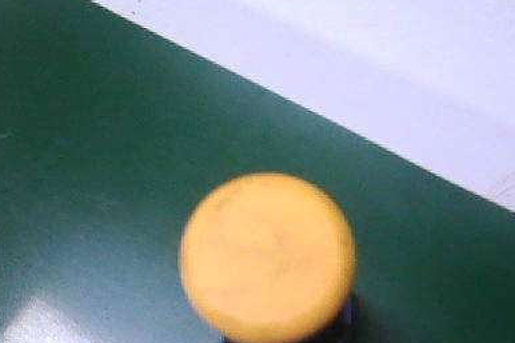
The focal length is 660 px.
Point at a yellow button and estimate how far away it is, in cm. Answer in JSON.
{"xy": [266, 252], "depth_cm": 14.8}
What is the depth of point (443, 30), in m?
0.326
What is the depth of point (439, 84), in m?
0.315
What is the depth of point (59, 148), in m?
0.234
